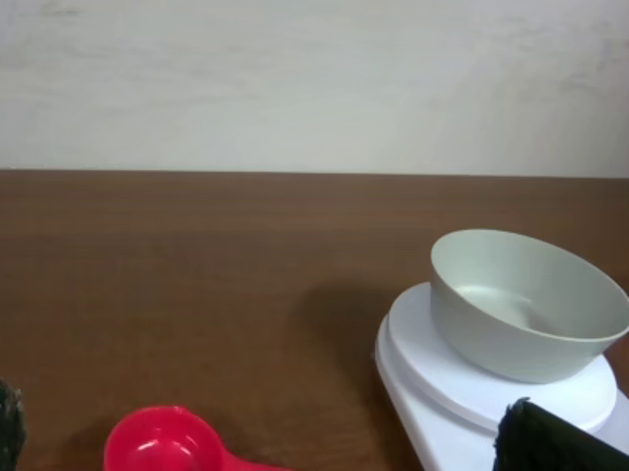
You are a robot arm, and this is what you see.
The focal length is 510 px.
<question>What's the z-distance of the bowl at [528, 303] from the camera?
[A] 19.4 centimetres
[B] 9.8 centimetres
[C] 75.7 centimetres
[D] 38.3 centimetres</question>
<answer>[D] 38.3 centimetres</answer>
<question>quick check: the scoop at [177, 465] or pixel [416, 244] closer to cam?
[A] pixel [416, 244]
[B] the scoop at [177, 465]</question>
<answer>[B] the scoop at [177, 465]</answer>
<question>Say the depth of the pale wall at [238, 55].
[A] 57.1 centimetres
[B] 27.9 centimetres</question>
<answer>[A] 57.1 centimetres</answer>
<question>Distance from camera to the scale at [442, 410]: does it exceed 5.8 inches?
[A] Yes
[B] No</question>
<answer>[A] Yes</answer>
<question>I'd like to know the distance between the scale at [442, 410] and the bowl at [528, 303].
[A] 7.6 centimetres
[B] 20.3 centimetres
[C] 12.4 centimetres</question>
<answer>[C] 12.4 centimetres</answer>
